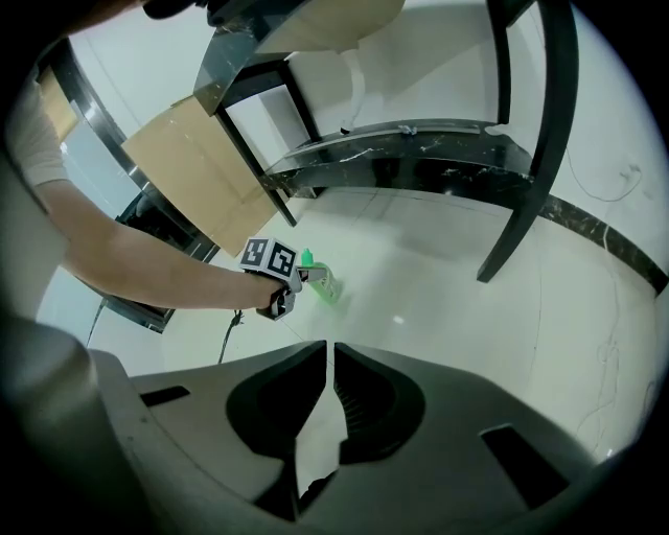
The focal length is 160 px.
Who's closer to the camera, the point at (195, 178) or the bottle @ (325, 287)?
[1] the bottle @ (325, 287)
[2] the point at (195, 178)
1

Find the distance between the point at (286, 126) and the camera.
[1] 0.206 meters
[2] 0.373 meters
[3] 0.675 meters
3

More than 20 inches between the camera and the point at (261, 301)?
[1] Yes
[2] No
2

